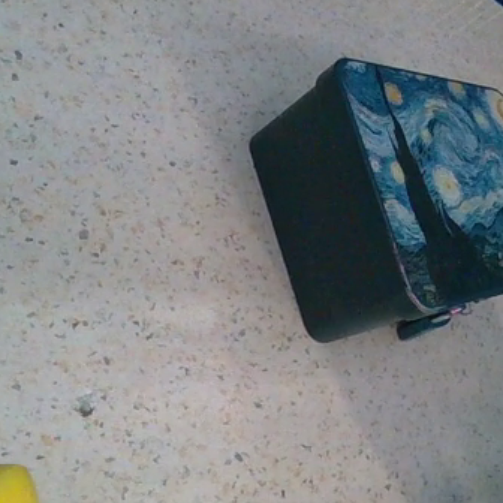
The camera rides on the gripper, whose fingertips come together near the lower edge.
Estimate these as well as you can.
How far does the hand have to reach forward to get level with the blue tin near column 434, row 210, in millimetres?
209 millimetres.
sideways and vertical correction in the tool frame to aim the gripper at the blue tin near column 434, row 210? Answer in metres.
You'd move 0.055 metres right and 0.027 metres down.
